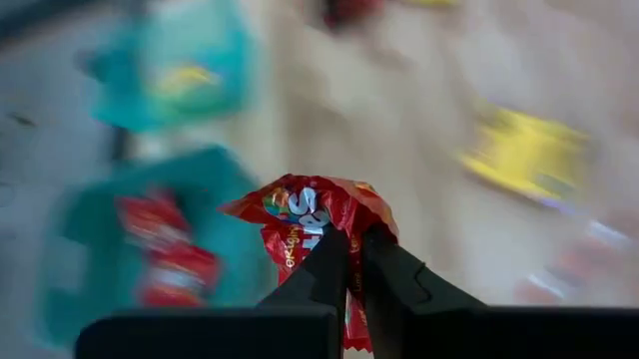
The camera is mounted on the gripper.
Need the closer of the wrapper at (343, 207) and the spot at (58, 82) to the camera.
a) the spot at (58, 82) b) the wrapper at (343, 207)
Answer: b
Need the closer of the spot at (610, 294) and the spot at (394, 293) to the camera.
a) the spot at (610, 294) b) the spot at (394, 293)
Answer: b
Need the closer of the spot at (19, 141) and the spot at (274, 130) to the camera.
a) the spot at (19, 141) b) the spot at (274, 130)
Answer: b
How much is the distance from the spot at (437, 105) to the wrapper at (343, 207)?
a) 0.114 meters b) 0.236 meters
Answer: b
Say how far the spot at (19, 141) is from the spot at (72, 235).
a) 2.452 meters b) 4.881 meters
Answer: a
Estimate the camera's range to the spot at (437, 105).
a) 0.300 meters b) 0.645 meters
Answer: a
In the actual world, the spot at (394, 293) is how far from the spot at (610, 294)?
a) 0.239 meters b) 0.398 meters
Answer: a
